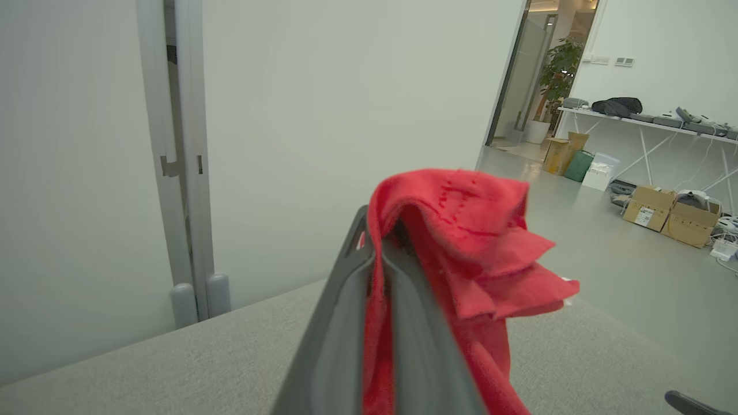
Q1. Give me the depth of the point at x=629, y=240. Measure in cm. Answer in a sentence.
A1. From where the picture was taken, the point at x=629, y=240 is about 167.5 cm away.

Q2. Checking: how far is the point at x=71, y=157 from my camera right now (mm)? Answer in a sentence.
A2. Along the camera's viewing axis, the point at x=71, y=157 is 381 mm out.

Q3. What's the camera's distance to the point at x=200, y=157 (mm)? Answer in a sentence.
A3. Seen from the camera, the point at x=200, y=157 lies at a depth of 493 mm.

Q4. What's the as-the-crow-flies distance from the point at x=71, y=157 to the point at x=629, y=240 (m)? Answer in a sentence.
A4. The point at x=71, y=157 and the point at x=629, y=240 are 2.429 m apart.

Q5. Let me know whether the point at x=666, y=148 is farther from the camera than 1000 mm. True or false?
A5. true

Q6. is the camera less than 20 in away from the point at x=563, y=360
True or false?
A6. true

